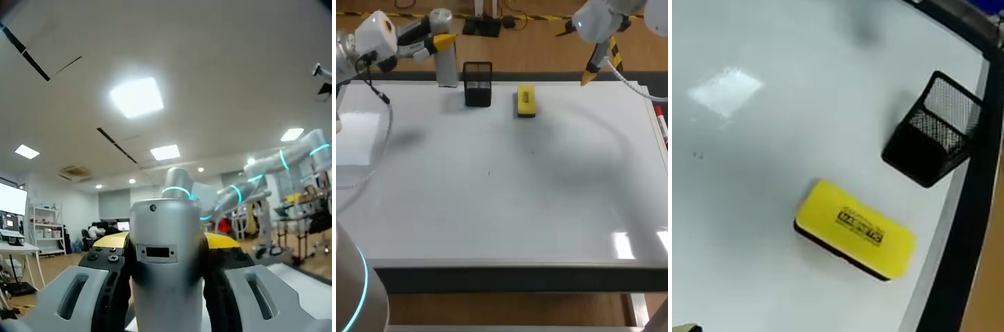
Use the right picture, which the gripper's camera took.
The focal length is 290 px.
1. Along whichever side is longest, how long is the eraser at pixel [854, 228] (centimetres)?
11.3cm
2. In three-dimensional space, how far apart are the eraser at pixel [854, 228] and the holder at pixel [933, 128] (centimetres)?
12.0cm
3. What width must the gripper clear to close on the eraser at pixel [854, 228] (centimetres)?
5.1cm
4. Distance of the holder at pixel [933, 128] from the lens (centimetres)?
26.8cm
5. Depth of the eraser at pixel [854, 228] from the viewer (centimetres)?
26.4cm
